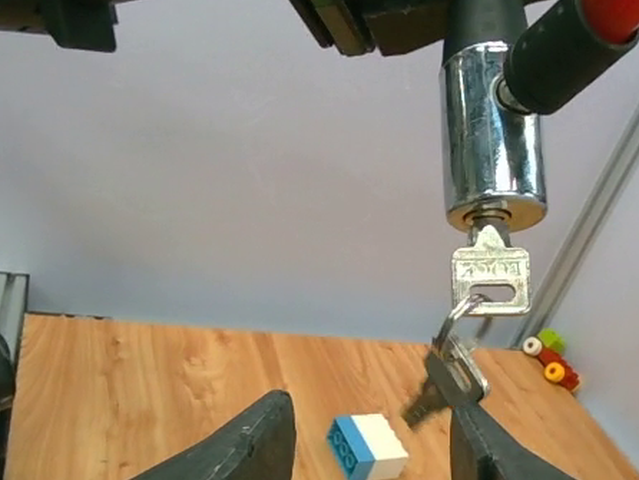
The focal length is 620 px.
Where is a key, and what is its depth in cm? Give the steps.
Pixel: (492, 264)
Edge pixels: (489, 224), (492, 315)
Size in pixels = sqrt((492 - 489)^2 + (315 - 224)^2) = 91 px
Physical size ≈ 2.1 cm
Depth = focal length * physical size / size in pixels = 620 * 2.1 / 91 = 14.3 cm
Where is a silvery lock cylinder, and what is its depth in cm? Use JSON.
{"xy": [492, 135], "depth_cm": 13.7}
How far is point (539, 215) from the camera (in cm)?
14.3
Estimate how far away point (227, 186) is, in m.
0.707
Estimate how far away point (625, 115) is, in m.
0.844
